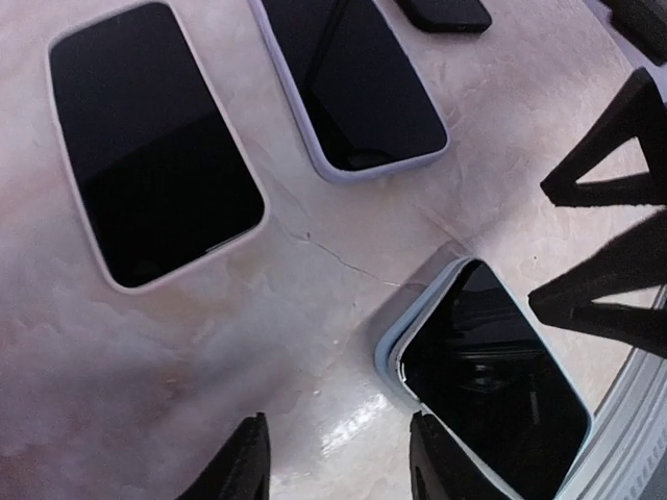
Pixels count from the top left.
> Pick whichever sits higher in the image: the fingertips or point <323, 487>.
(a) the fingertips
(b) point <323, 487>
(a) the fingertips
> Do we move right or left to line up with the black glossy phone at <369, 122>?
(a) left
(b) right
(b) right
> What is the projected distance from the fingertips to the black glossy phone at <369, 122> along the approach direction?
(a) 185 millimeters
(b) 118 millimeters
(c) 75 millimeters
(b) 118 millimeters
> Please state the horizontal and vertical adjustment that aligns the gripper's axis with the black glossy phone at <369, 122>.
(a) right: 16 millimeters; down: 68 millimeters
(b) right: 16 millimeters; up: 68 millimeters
(b) right: 16 millimeters; up: 68 millimeters
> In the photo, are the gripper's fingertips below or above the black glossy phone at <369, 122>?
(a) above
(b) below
(b) below
